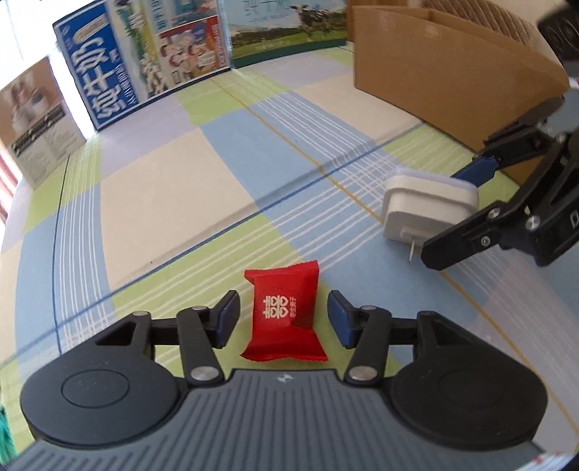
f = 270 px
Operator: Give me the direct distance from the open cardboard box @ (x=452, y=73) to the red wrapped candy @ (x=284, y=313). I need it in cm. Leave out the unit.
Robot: 28.7
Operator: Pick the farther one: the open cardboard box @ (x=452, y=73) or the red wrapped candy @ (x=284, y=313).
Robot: open cardboard box
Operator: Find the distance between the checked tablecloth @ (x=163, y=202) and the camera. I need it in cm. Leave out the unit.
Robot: 24.1
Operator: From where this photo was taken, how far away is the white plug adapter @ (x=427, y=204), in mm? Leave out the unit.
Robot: 139
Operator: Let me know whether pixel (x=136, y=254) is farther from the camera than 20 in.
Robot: No.
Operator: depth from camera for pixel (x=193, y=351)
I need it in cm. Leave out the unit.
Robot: 7.0
